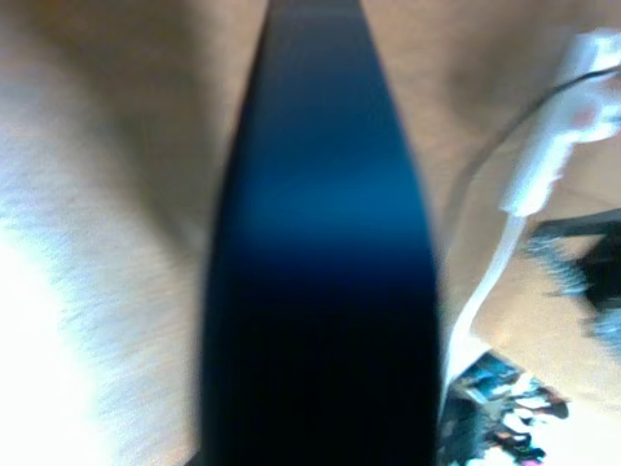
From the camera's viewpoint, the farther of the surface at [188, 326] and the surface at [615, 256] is the surface at [615, 256].
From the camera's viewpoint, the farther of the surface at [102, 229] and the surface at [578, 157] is the surface at [578, 157].
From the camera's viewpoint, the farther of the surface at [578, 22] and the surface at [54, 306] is the surface at [578, 22].
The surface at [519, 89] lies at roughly 14.8 in from the camera.
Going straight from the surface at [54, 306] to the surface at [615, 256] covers 11.6 in.
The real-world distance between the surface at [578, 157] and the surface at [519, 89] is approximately 12.4 in.
